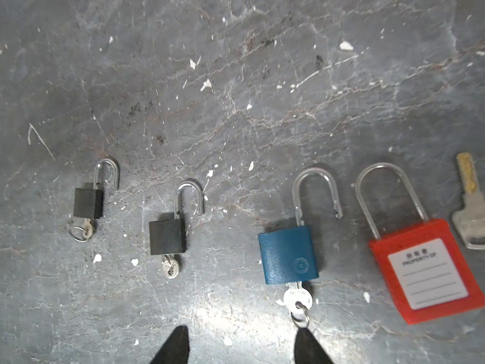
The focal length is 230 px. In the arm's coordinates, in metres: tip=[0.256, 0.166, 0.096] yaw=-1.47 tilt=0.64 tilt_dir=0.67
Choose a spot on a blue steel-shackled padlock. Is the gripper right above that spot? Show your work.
Blue steel-shackled padlock: at (287, 255)
Going straight down, the gripper lands at: (282, 284)
Gap right in the image ≈ 0.007 m
Gap up in the image ≈ 0.022 m
Image right, in the arm's axes = (cos(yaw), sin(yaw)) = (cos(-1.47), sin(-1.47)) = (0.101, -0.995)
Image up, in the arm's axes = (-sin(yaw), cos(yaw)) = (0.995, 0.101)
Move = gap right × image right + gap up × image up = 0.007 × (0.101, -0.995) + 0.022 × (0.995, 0.101) = (0.023, -0.005) m
Goal = tip + move = (0.256, 0.166) + (0.023, -0.005) = (0.279, 0.161) m
Length of the move = √(0.023² + (-0.005)²) = 0.024 m
Lined up (within 0.02 m)? 0.024 ≥ 0.02, so no
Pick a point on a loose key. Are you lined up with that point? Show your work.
Loose key: at (477, 221)
Going straight down, the gripper lands at: (282, 284)
Gap right in the image ≈ 0.115 m
Gap up in the image ≈ 0.044 m
Image right, in the arm's axes = (cos(yaw), sin(yaw)) = (cos(-1.47), sin(-1.47)) = (0.101, -0.995)
Image up, in the arm's axes = (-sin(yaw), cos(yaw)) = (0.995, 0.101)
Move = gap right × image right + gap up × image up = 0.115 × (0.101, -0.995) + 0.044 × (0.995, 0.101) = (0.055, -0.110) m
Goal = tip + move = (0.256, 0.166) + (0.055, -0.110) = (0.311, 0.056) m
Length of the move = √(0.055² + (-0.110)²) = 0.123 m
Lined up (within 0.02 m)? 0.123 ≥ 0.02, so no
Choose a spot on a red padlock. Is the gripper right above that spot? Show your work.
Red padlock: at (426, 271)
Going straight down, the gripper lands at: (282, 284)
Gap right in the image ≈ 0.084 m
Gap up in the image ≈ 0.019 m
Image right, in the arm's axes = (cos(yaw), sin(yaw)) = (cos(-1.47), sin(-1.47)) = (0.101, -0.995)
Image up, in the arm's axes = (-sin(yaw), cos(yaw)) = (0.995, 0.101)
Move = gap right × image right + gap up × image up = 0.084 × (0.101, -0.995) + 0.019 × (0.995, 0.101) = (0.027, -0.082) m
Goal = tip + move = (0.256, 0.166) + (0.027, -0.082) = (0.283, 0.084) m
Length of the move = √(0.027² + (-0.082)²) = 0.086 m
Lined up (within 0.02 m)? 0.086 ≥ 0.02, so no
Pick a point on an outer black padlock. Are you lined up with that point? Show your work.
Outer black padlock: at (88, 203)
Going straight down, the gripper lands at: (282, 284)
Gap right in the image ≈ -0.195 m
Gap up in the image ≈ 0.062 m
Image right, in the arm's axes = (cos(yaw), sin(yaw)) = (cos(-1.47), sin(-1.47)) = (0.101, -0.995)
Image up, in the arm's axes = (-sin(yaw), cos(yaw)) = (0.995, 0.101)
Move = gap right × image right + gap up × image up = -0.195 × (0.101, -0.995) + 0.062 × (0.995, 0.101) = (0.042, 0.200) m
Goal = tip + move = (0.256, 0.166) + (0.042, 0.200) = (0.298, 0.366) m
Length of the move = √(0.042² + 0.200²) = 0.204 m
Lined up (within 0.02 m)? 0.204 ≥ 0.02, so no
